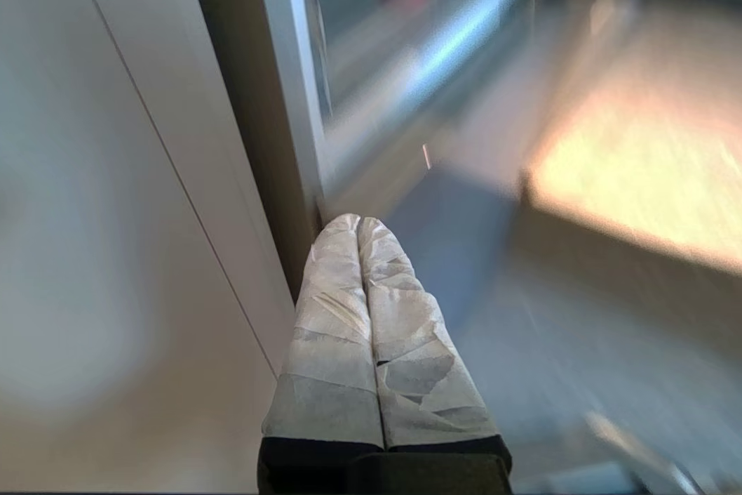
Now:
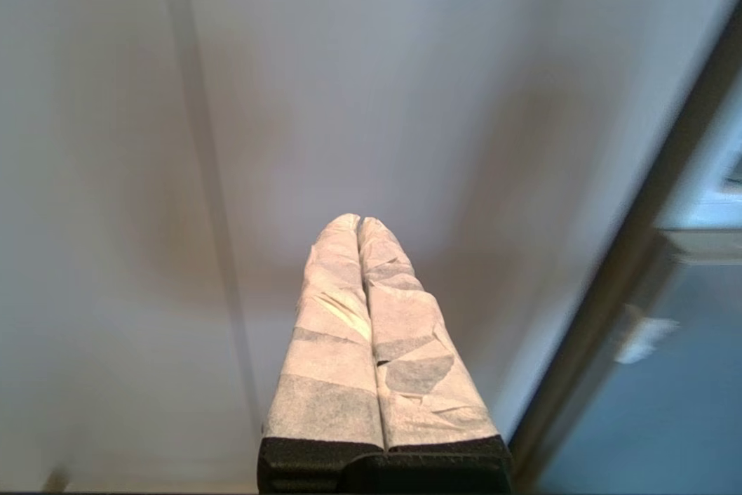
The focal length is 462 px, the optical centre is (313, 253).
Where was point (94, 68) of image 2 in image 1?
out of view
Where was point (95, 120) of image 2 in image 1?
out of view
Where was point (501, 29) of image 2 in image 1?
out of view
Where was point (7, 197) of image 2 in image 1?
out of view
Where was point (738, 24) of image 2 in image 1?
out of view
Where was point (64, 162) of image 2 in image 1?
out of view
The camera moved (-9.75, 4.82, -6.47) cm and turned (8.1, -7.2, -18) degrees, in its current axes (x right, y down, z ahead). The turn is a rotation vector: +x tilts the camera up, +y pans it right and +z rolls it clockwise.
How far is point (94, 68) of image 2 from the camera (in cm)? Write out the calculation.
Same point in image 1: out of view, so can't triangulate
Estimated depth ≈ 47.1 cm
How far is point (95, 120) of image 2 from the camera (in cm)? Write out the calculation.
Same point in image 1: out of view, so can't triangulate
Estimated depth ≈ 50.8 cm
